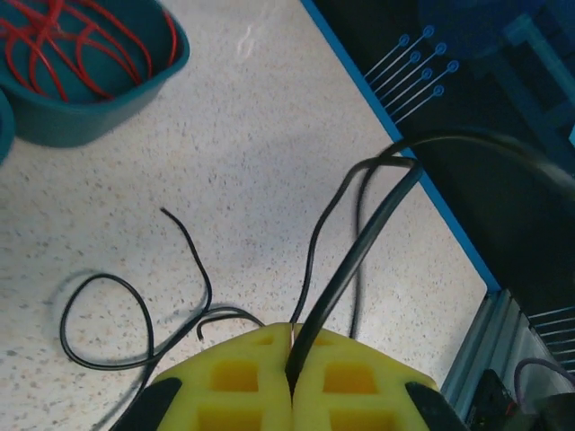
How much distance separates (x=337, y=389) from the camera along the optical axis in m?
0.070

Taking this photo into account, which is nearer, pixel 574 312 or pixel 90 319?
pixel 90 319

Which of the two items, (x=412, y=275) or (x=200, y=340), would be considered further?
(x=412, y=275)

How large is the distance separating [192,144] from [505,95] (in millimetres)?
499

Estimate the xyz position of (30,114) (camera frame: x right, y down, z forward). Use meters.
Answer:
(-0.155, -0.061, 0.209)

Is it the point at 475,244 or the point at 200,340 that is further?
the point at 475,244

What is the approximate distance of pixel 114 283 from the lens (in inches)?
9.56

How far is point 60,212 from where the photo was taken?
0.242 metres

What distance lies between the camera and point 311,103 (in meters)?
0.507

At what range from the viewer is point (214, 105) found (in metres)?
0.382

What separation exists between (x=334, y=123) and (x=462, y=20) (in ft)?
0.903

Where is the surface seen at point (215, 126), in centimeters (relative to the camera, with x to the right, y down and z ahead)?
(-7.6, -9.4, 36.9)

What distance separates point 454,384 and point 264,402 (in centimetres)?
45.2

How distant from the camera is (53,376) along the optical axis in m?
0.201

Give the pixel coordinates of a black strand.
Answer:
(354, 257)

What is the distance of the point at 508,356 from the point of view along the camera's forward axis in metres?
0.524

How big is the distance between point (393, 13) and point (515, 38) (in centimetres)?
20.4

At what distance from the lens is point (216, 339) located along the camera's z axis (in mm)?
268
